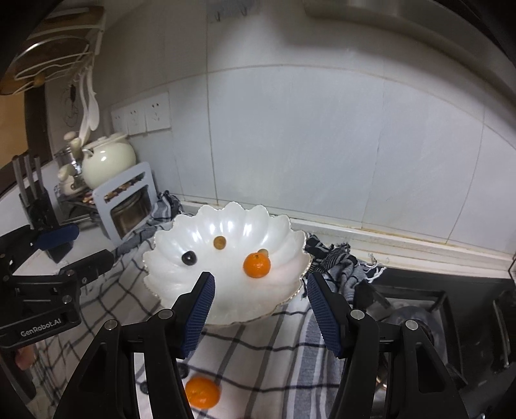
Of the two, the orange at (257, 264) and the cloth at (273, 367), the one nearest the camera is the cloth.
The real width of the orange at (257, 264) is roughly 4.8 centimetres.
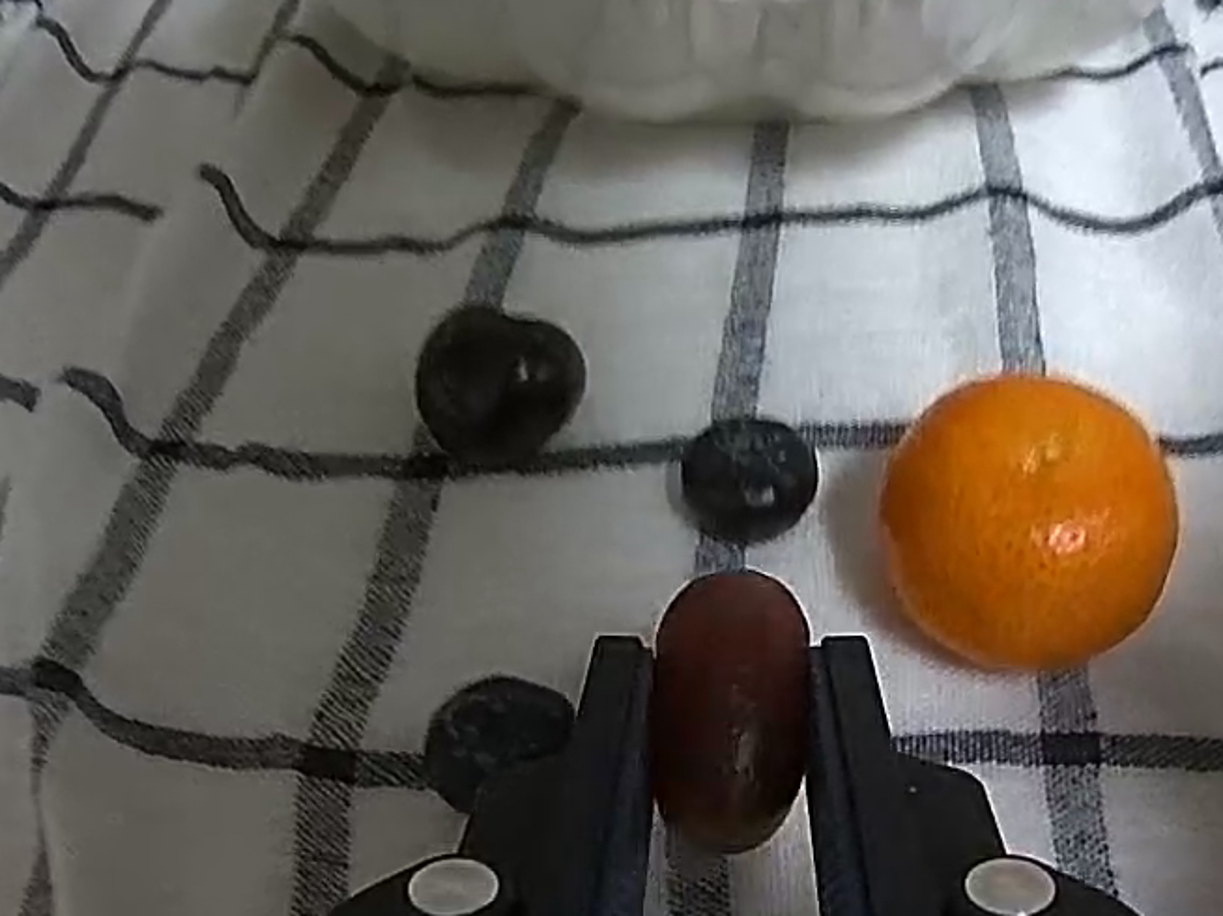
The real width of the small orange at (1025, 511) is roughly 4.4 centimetres.
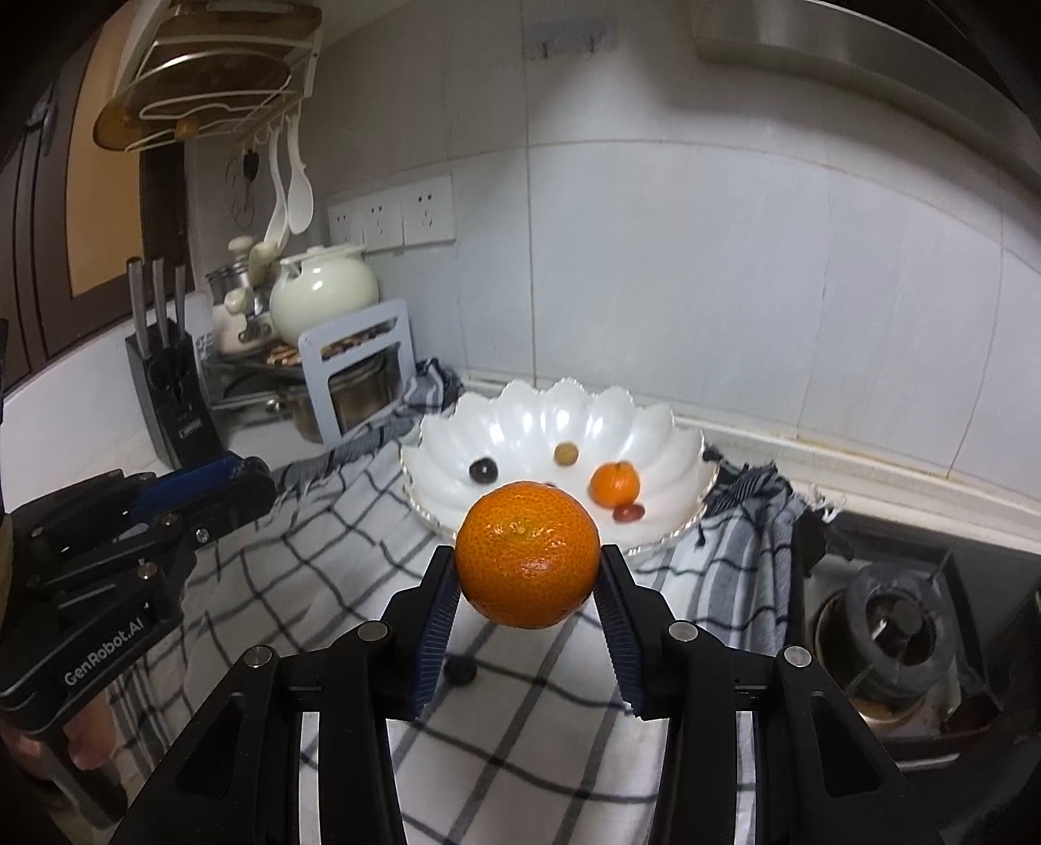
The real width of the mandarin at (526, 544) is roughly 4.1 centimetres.
